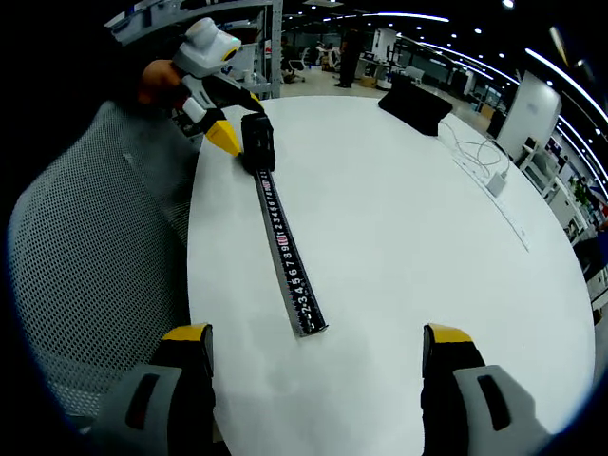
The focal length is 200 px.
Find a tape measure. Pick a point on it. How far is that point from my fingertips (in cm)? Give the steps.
Where the fingertips would meet: pixel (317, 326), depth ≈ 12.5 cm
Tape measure: pixel (307, 320), depth ≈ 16.4 cm
Ahead = object depth − fingertip depth = 16.4 − 12.5 = 3.9 cm
Right of the fingertips ≈ -0.8 cm
Down from the fingertips ≈ 1.3 cm
Total distance = √(ahead² + right² + down²) = √(3.9² + (-0.8)² + 1.3²) = 4.2 cm
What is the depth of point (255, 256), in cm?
21.8
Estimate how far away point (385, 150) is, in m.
0.377
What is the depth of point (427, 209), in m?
0.283
